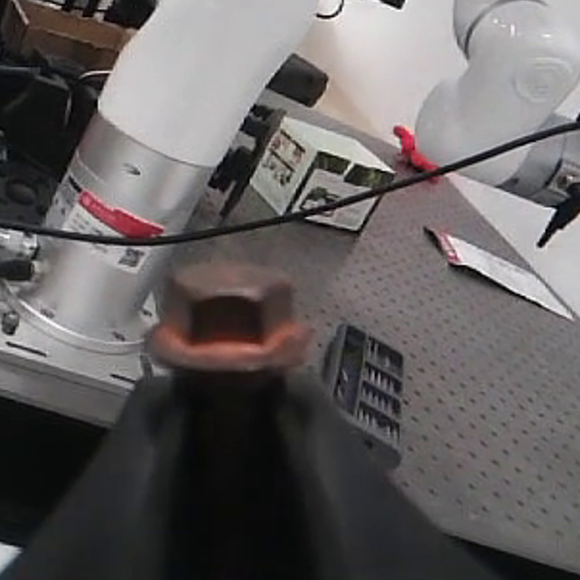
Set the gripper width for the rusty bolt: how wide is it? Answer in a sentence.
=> Measured across, the rusty bolt comes to 1.6 cm.
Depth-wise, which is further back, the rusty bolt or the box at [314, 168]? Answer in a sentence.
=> Of the pair the rusty bolt and the box at [314, 168], the one farther out is the box.
